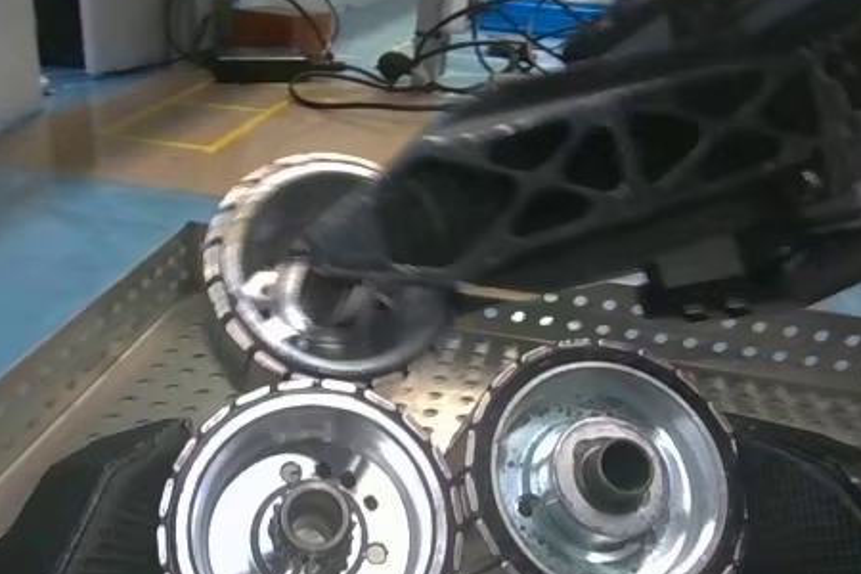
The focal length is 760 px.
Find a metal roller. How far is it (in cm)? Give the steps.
Location: (309, 534)
Opposite edges: (162, 564), (451, 506)
Span in the image = √((451 - 162)² + (564 - 506)²) = 295 px
True span ≈ 3.4 cm
Distance from the camera = focal length · true span / span in the image = 760 · 3.4 / 295 = 8.8 cm
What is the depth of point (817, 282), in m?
0.115
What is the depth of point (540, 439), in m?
0.094
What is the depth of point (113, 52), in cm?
85.1
